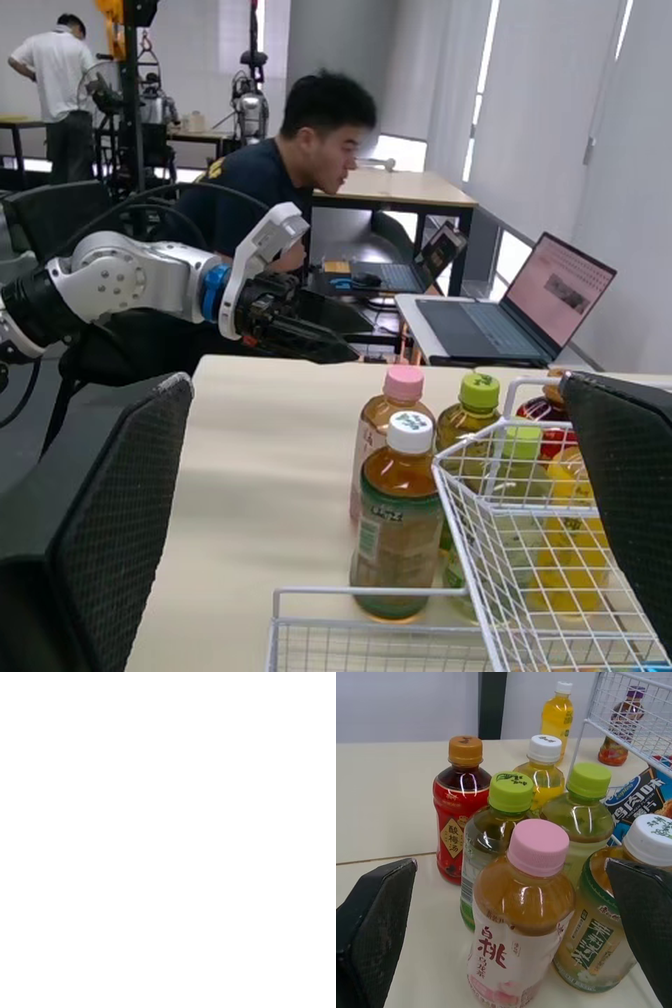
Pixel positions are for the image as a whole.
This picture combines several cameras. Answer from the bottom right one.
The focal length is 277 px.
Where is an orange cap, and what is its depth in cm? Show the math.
Location: (466, 751)
Endpoints: (449, 750), (481, 750)
Size in pixels = 481 − 449 = 32 px
Actual size ≈ 2.8 cm
Distance from the camera = focal length × actual size / size in pixels = 277 × 2.8 / 32 = 24.2 cm
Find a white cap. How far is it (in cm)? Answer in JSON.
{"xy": [657, 840], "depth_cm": 14.4}
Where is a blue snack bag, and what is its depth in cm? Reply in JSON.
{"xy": [634, 796], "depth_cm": 32.4}
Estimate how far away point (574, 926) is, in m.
0.20
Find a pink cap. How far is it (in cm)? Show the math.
Location: (538, 848)
Endpoints: (511, 839), (565, 856)
Size in pixels = √((565 − 511)² + (856 − 839)²) = 57 px
Actual size ≈ 2.9 cm
Distance from the camera = focal length × actual size / size in pixels = 277 × 2.9 / 57 = 14.1 cm
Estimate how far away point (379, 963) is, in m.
0.07
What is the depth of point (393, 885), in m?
0.08
